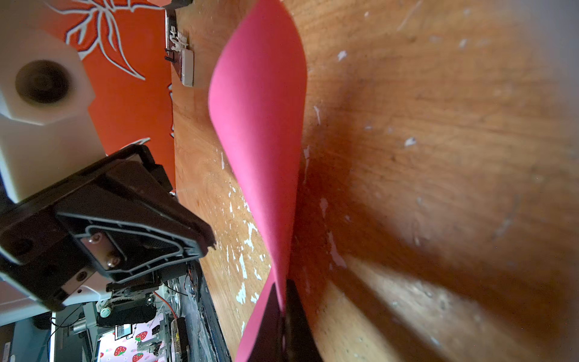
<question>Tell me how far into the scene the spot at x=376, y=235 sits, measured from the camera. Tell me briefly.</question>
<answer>Estimated at 8.2 cm.</answer>
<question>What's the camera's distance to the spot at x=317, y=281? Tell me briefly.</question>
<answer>Looks like 11.3 cm.</answer>
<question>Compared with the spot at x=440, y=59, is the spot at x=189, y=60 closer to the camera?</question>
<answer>Nope.</answer>
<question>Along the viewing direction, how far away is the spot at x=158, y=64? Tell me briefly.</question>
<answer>Maybe 59.7 cm.</answer>
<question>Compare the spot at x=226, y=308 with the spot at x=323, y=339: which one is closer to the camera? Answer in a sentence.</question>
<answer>The nearer one is the spot at x=323, y=339.</answer>
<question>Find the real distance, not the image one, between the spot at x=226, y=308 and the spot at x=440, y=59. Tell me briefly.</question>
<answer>About 30.8 cm.</answer>
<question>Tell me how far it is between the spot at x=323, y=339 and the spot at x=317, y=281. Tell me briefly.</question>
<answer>Somewhere around 2.9 cm.</answer>
